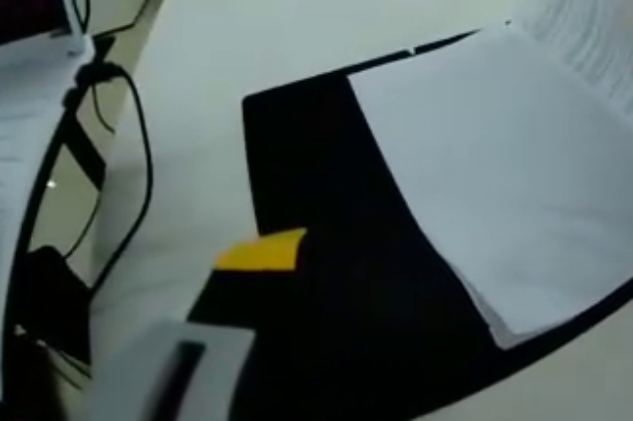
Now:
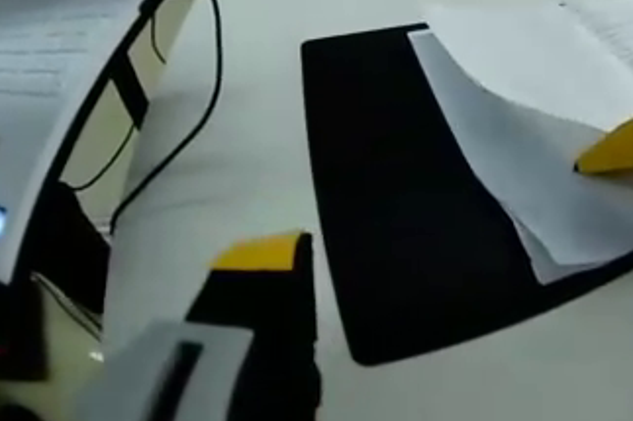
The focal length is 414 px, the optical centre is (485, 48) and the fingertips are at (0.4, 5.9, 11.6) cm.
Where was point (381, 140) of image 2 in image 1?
[326, 202]
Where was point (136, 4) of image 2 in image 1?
[59, 99]
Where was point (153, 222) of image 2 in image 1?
[120, 308]
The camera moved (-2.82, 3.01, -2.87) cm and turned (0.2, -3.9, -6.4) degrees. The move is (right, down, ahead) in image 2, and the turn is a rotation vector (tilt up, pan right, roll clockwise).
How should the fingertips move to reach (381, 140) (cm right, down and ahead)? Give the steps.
In image 1: (326, 202)
Lens distortion: too large to triangulate
Estimated depth ≈ 30.4 cm
Right of the camera ≈ -8.0 cm
Down from the camera ≈ 7.0 cm
Offset = (right, down, depth) − fingertips = (-8.0, 7.0, 30.4) − (0.4, 5.9, 11.6) = (-8.4, 1.1, 18.8) cm
Between the fingers? no
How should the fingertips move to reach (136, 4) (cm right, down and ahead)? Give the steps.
In image 1: (59, 99)
Lens distortion: too large to triangulate
Estimated depth ≈ 19.6 cm
Right of the camera ≈ -22.7 cm
Down from the camera ≈ -2.8 cm
Offset = (right, down, depth) − fingertips = (-22.7, -2.8, 19.6) − (0.4, 5.9, 11.6) = (-23.1, -8.7, 8.0) cm
Between the fingers? no
